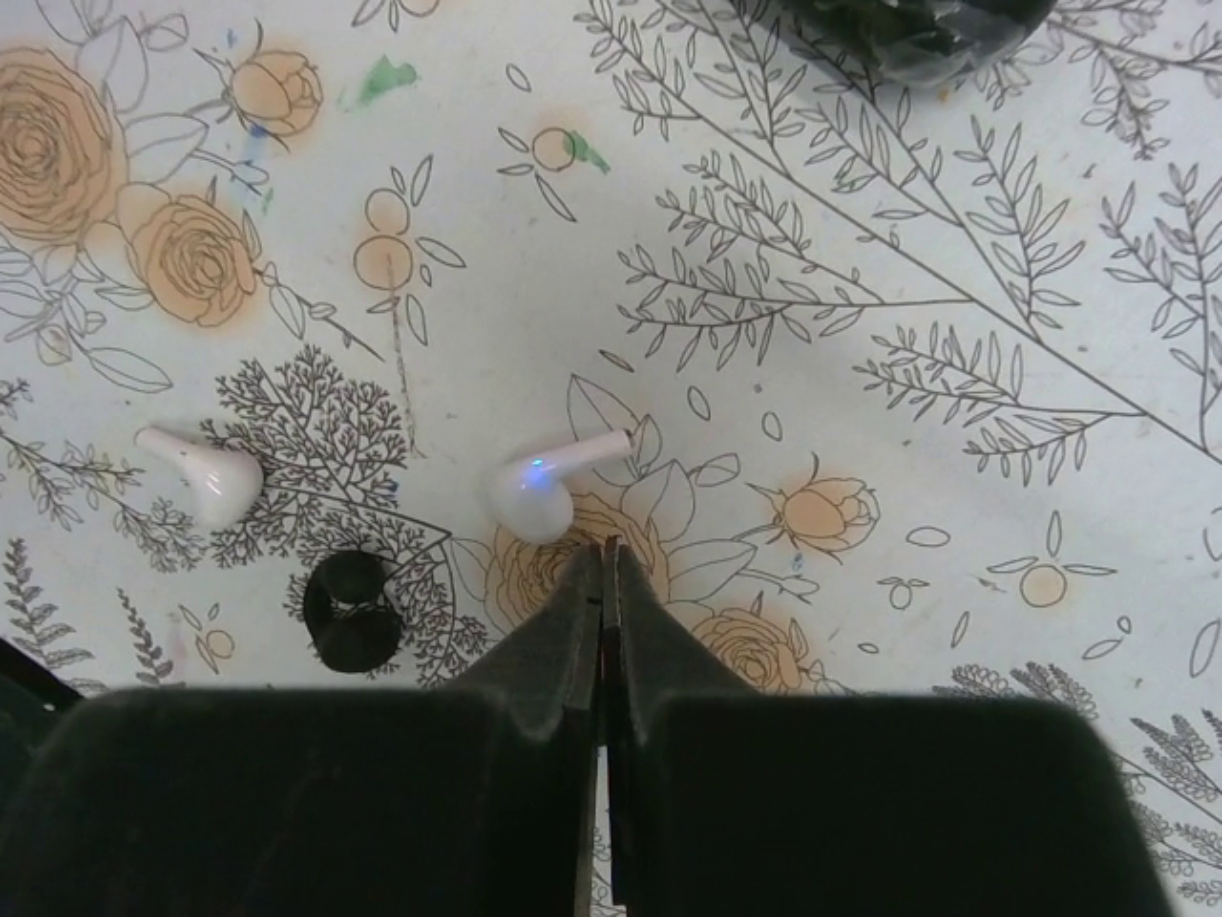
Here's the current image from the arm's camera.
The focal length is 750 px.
The real-world width of the black earbud at (358, 639) is close to 18 millimeters.
The white earbud at (527, 495) is at a depth of 150 millimeters.
In real life, the black earbud at (358, 639) is about 27 millimeters long.
The black earbud at (358, 639) is at a depth of 165 millimeters.
